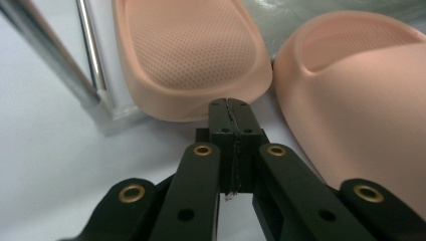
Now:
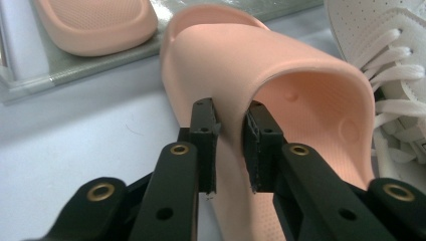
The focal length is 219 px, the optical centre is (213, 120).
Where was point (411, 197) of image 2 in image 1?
on the gripper
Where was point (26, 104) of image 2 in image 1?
[127, 135]
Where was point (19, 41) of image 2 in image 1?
[114, 59]
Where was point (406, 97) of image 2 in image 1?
out of view
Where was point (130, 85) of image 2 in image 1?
hidden
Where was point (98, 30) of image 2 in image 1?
[213, 47]
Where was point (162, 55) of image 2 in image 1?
[287, 78]
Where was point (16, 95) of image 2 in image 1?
[117, 125]
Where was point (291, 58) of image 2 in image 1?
out of view
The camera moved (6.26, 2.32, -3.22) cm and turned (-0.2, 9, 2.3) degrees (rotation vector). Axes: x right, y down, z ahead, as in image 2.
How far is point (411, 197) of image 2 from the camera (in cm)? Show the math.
Match in image 1: it moves with the camera, so can't triangulate
Depth ≈ 5.7 cm
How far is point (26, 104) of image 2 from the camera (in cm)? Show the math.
Match in image 1: (127, 135)
Lens distortion: small
Without the rotation = (127, 135) rotated by (0.2, -9, -2.3) degrees = (85, 140)
Disparity in x = 85 − 26 = 59 px
Pixels from centre = 85 − 213 = -128 px
Depth = (focal length × move right − pixels from centre × move ahead) ÷ disparity = (219 × 6.26 − (-128) × (-3.22)) ÷ 59 = (1370.94 − 412.16) ÷ 59 = 958.78 ÷ 59 = 16.3 cm
